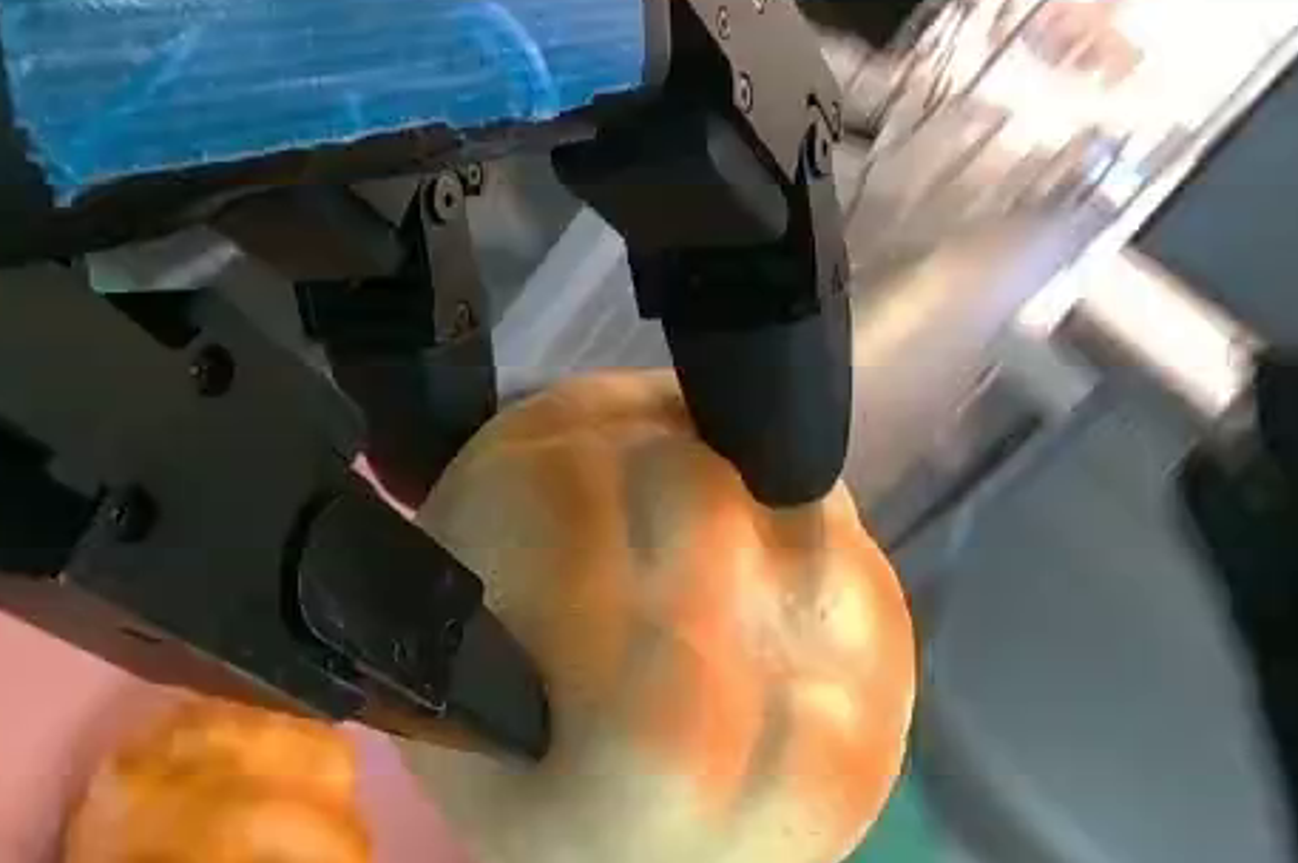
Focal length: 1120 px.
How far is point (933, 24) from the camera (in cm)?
188.2
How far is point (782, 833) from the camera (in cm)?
13.2
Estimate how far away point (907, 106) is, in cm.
206.4
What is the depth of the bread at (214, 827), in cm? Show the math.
True span ≈ 5.8 cm
Edges: (69, 827), (362, 827)
Span in pixels = 362 − 69 = 293 px
Depth = focal length × true span / span in pixels = 1120 × 5.8 / 293 = 22.2 cm
